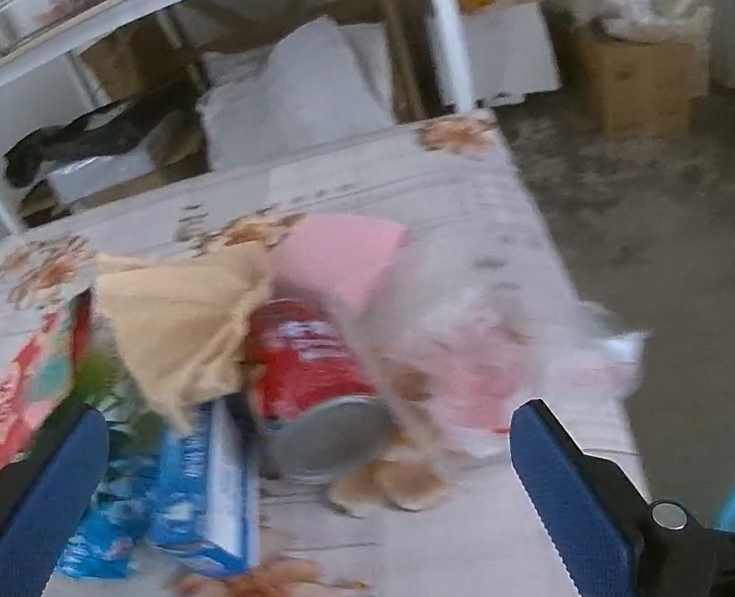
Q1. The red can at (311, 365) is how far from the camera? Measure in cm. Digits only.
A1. 26.9

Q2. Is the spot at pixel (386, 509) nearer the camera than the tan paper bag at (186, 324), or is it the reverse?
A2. spot at pixel (386, 509)

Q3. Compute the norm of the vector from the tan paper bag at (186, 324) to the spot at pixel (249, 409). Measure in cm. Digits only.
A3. 6.6

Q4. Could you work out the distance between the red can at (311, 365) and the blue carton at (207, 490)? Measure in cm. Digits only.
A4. 8.5

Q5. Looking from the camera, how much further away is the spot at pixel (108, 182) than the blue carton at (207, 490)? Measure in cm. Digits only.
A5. 81.6

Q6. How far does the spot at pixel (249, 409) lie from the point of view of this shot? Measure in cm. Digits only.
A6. 28.1

